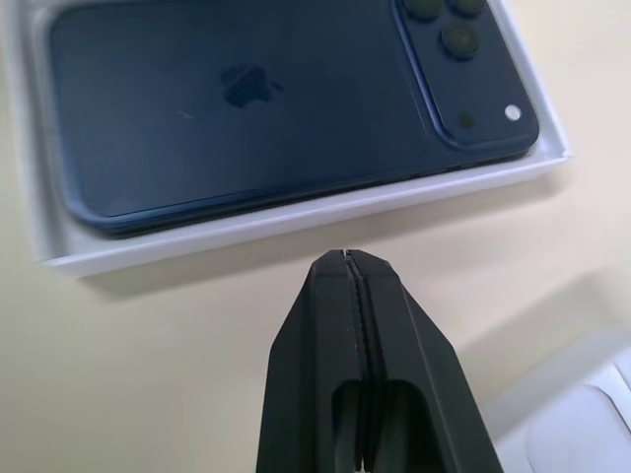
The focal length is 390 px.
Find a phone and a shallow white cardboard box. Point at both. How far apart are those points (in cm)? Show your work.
Phone: pixel (198, 108), depth ≈ 12.2 cm
Shallow white cardboard box: pixel (66, 246), depth ≈ 11.5 cm
Gap in the image plane ≈ 5.8 cm
Depth gap = 12.2 - 11.5 = 0.7 cm
Distance = √(gap in the image plane² + depth gap²) = √(5.8² + 0.7²) = 5.8 cm
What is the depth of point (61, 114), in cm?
11.6
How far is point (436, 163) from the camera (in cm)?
13.6
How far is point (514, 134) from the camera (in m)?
0.143
